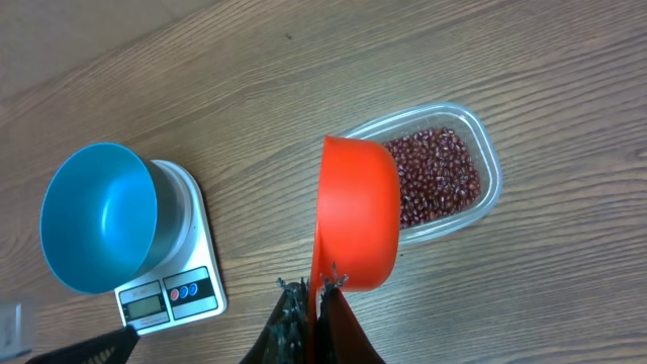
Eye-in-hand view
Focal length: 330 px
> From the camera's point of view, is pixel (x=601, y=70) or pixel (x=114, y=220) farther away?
Looking at pixel (x=114, y=220) and pixel (x=601, y=70), the one further back is pixel (x=114, y=220).
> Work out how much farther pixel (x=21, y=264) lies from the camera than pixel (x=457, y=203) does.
The range offset of pixel (x=21, y=264) beyond pixel (x=457, y=203) is 198 millimetres.
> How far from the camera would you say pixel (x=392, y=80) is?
The estimated depth of pixel (x=392, y=80) from the camera is 397 millimetres.
